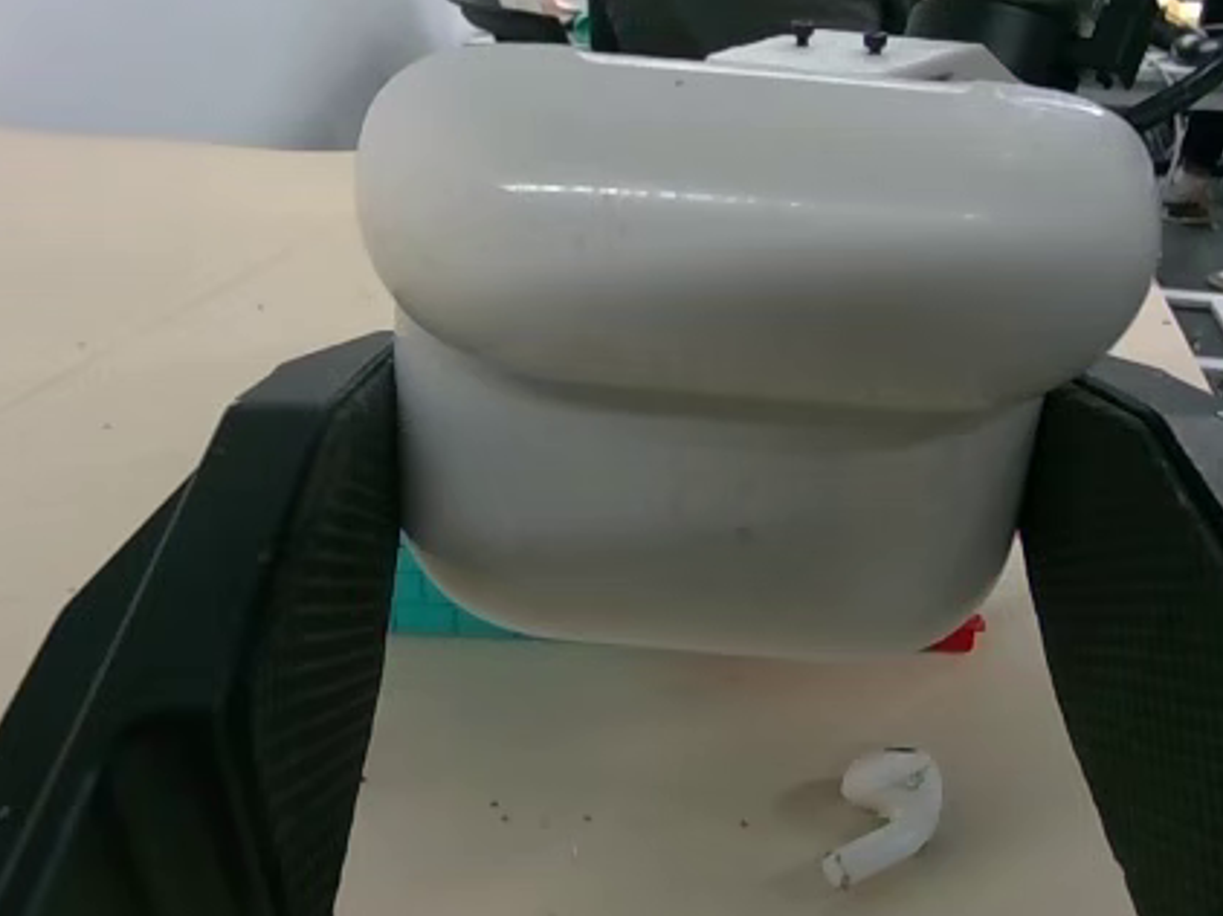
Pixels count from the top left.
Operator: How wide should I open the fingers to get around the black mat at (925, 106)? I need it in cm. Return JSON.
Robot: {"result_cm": null}
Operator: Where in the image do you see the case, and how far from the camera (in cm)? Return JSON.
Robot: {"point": [760, 343], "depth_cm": 7.5}
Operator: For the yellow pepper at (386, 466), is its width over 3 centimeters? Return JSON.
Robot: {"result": null}
